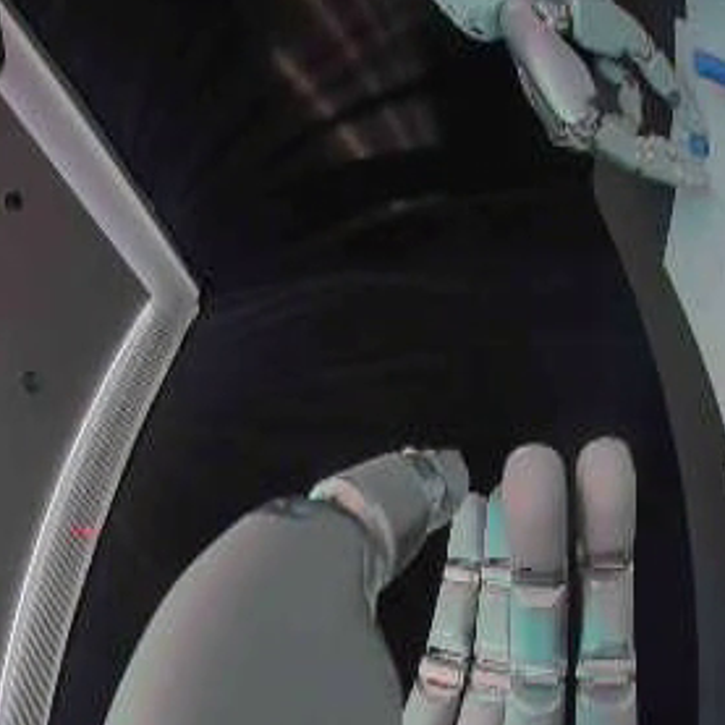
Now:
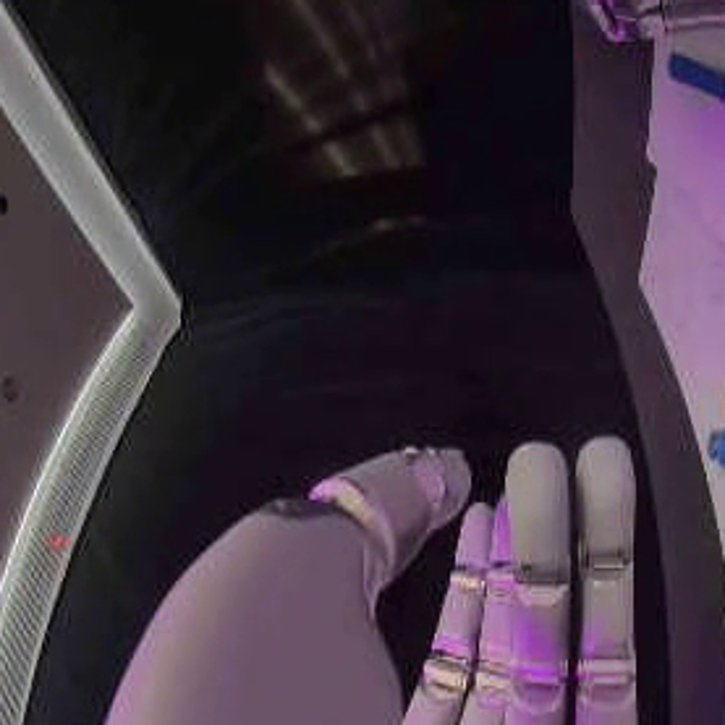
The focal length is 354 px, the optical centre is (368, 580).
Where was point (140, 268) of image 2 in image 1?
[156, 257]
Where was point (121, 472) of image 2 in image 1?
[144, 461]
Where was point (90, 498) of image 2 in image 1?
[113, 488]
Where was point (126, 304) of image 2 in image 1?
[144, 294]
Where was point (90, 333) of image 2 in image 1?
[108, 326]
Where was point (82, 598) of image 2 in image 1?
[108, 585]
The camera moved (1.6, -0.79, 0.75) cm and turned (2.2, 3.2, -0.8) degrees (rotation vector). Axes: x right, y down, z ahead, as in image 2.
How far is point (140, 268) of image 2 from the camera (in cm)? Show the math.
In image 1: (156, 257)
Lens distortion: too large to triangulate
Estimated depth ≈ 123.1 cm
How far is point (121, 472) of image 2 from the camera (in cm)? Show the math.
In image 1: (144, 461)
Lens distortion: too large to triangulate
Estimated depth ≈ 112.9 cm
